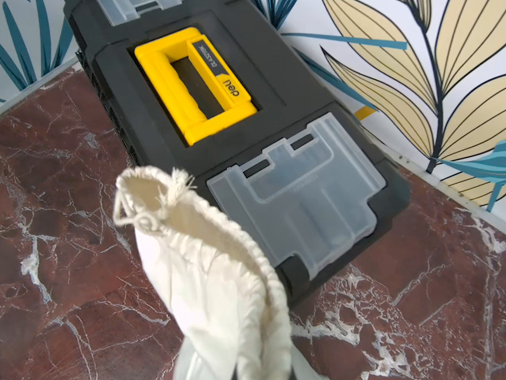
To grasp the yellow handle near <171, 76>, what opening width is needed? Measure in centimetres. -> about 7.2 cm
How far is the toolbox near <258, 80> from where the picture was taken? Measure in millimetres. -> about 259 mm
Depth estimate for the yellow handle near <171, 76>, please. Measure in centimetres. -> about 25.2 cm
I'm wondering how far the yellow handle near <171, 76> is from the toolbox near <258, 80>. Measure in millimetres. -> about 83 mm
